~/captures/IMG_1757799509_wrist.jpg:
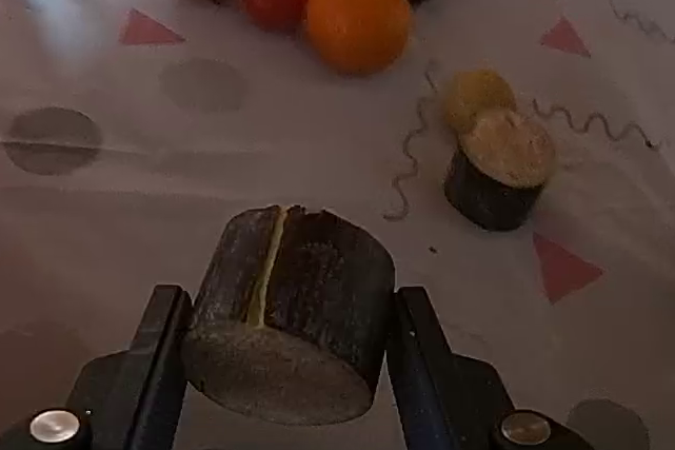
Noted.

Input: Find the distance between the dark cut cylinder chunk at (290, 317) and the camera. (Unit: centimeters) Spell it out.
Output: Ten centimetres.
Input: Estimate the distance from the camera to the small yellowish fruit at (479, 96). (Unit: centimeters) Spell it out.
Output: Twenty-two centimetres.
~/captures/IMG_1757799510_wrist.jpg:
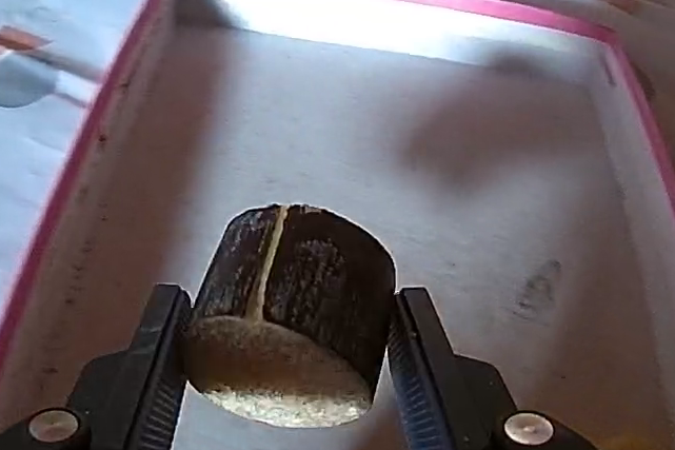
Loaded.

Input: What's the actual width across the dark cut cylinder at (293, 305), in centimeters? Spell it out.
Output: Three centimetres.
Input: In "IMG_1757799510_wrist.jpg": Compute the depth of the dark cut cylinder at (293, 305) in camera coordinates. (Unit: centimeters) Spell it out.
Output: Ten centimetres.
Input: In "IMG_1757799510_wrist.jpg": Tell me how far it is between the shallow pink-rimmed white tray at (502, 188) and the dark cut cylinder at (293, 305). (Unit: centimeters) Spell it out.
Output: Fourteen centimetres.
